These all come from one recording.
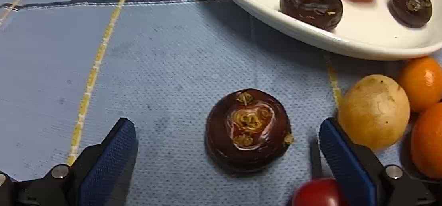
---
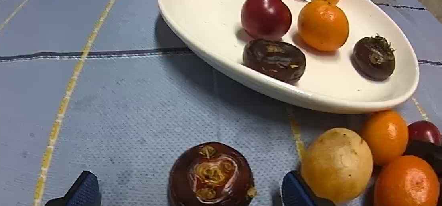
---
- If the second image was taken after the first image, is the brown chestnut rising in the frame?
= no
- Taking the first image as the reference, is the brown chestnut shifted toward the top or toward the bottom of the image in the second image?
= toward the bottom
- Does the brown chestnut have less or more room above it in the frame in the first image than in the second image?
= less
